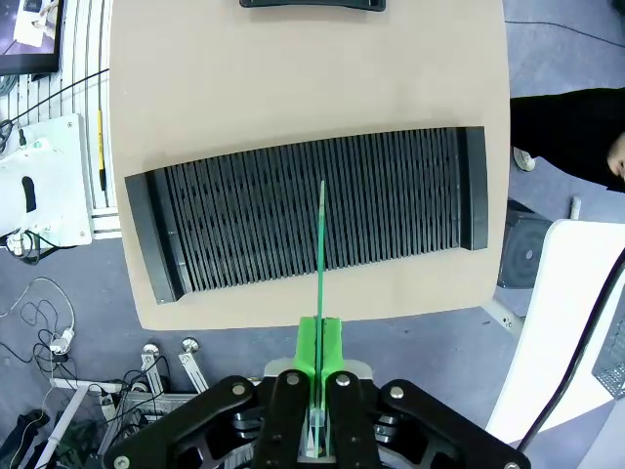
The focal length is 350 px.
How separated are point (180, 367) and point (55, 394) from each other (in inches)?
36.00

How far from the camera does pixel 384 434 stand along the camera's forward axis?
98 millimetres

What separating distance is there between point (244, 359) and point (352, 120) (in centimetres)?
139.3

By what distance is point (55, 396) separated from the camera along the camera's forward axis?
152.8cm

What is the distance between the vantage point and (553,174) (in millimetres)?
1455

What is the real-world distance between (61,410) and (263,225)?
6.930 feet

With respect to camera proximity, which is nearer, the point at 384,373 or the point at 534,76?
the point at 534,76

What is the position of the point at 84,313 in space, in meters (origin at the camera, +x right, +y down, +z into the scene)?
(-1.102, 0.336, 1.417)

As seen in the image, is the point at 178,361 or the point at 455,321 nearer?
the point at 178,361

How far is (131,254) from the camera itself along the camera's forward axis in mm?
464

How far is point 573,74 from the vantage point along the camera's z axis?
51.35 inches

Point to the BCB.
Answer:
(320, 244)

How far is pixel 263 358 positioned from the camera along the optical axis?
5.236 ft

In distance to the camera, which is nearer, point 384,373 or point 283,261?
point 283,261

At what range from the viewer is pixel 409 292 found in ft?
1.760

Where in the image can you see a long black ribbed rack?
[312, 210]

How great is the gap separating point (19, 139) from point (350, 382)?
716 mm

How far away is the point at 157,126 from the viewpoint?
42.3 centimetres

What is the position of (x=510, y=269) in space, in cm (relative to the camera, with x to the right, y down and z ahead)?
(71.4, 9.2, 112.2)
